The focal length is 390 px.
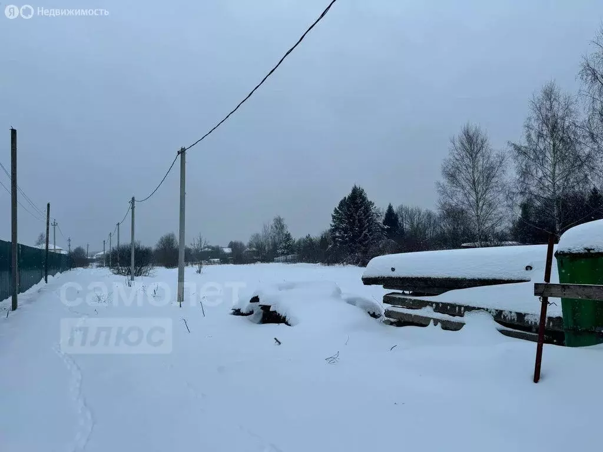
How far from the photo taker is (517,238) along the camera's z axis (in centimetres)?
1869

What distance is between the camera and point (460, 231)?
2189 centimetres

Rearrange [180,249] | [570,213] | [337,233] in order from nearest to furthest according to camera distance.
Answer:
[180,249] → [570,213] → [337,233]

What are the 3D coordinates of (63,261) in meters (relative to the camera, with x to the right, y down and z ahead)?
(-23.93, 3.58, 39.00)

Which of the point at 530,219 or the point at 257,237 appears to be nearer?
the point at 530,219

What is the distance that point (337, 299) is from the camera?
246 inches

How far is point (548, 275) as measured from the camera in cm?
297

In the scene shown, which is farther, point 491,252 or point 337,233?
point 337,233

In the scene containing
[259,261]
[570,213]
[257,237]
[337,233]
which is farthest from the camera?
[257,237]

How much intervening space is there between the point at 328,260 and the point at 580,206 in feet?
69.6

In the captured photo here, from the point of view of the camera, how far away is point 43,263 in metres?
22.5

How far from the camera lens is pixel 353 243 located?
1422 inches

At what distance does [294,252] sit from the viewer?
53281 mm

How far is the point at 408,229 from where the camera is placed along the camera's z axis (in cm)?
5369

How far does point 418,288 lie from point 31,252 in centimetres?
1835

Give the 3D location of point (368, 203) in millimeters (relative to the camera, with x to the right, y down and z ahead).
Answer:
(6604, -2221, 38031)

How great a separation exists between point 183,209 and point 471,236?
1591 cm

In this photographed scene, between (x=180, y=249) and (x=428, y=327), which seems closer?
(x=428, y=327)

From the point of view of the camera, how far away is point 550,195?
1627 cm

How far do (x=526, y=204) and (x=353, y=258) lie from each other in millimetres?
15755

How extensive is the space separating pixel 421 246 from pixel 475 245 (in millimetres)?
3013

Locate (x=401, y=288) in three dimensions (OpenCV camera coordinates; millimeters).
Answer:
(1411, 886, 5488)

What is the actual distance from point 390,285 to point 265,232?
67.3 metres
